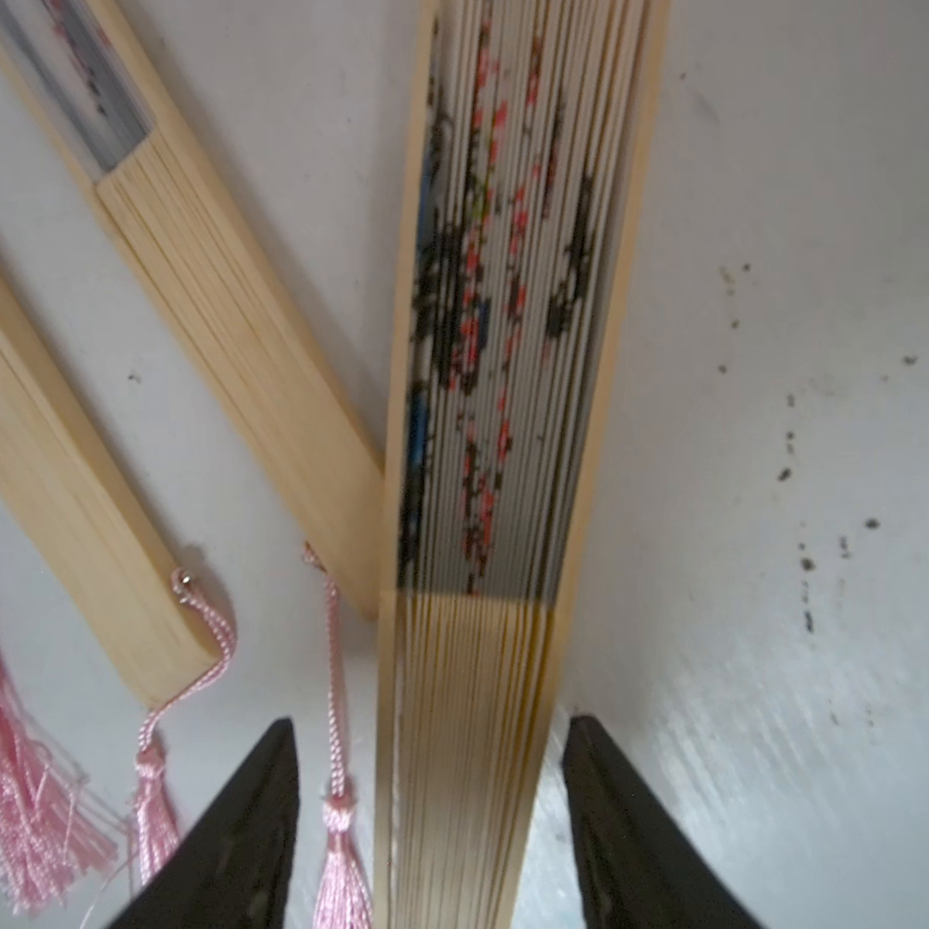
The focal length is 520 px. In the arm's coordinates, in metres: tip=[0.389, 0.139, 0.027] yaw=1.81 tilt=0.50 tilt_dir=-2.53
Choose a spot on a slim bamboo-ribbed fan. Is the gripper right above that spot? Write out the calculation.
Slim bamboo-ribbed fan: at (536, 91)
Where the gripper would land: (433, 734)
Gap right in the image ≈ 0.019 m
Gap up in the image ≈ 0.108 m
Image right, in the arm's axes = (cos(yaw), sin(yaw)) = (cos(1.81), sin(1.81)) = (-0.237, 0.972)
Image up, in the arm's axes = (-sin(yaw), cos(yaw)) = (-0.972, -0.237)
Move = gap right * image right + gap up * image up = 0.019 * (-0.237, 0.972) + 0.108 * (-0.972, -0.237) = (-0.109, -0.007) m
New position = tip + move = (0.389, 0.139) + (-0.109, -0.007) = (0.280, 0.132) m
Length of the move = sqrt((-0.109)^2 + (-0.007)^2) = 0.109 m
Lined up (within 0.02 m)? 0.109 >= 0.02, so no
